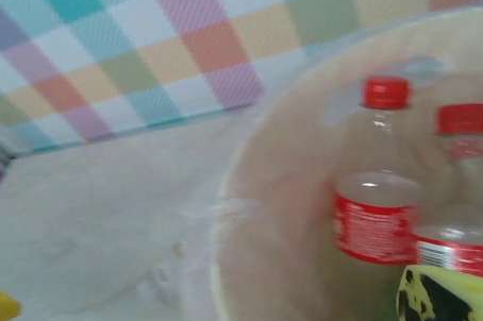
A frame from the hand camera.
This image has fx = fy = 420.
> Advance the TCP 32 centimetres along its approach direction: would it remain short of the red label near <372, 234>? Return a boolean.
False
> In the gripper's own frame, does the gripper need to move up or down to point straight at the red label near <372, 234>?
Down.
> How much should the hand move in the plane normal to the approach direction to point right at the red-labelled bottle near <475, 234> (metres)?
0.170 metres to the right / 0.089 metres down.
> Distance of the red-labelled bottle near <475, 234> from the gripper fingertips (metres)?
~0.230 metres.
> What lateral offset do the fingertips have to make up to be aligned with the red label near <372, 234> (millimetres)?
131 millimetres to the right.
